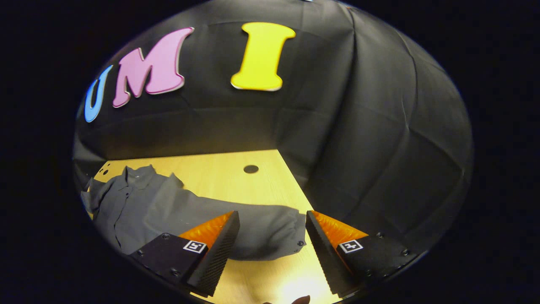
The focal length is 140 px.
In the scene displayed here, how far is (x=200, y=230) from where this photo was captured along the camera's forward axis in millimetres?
87

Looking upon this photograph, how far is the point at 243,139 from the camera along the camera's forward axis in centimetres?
51.7

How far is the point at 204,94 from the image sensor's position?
14.24 inches

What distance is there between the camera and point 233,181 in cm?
35.8

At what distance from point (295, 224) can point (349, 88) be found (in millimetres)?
544

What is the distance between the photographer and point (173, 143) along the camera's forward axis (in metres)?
0.45

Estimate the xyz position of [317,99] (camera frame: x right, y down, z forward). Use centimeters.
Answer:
(18.4, -25.5, 47.5)

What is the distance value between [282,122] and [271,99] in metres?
0.12

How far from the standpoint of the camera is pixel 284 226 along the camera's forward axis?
23.5cm

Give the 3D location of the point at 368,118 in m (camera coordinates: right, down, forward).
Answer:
(0.353, -0.151, 0.377)

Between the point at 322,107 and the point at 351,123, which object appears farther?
the point at 322,107

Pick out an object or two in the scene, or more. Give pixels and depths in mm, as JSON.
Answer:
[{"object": "yellow table", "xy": [219, 169], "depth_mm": 397}]

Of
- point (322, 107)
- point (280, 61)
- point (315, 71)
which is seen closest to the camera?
point (280, 61)

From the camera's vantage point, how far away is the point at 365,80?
0.33 m

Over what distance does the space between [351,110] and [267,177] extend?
41.4 centimetres

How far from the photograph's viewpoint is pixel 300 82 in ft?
1.36

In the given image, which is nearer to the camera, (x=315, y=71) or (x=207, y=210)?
(x=207, y=210)

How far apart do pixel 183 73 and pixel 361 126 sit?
0.64m
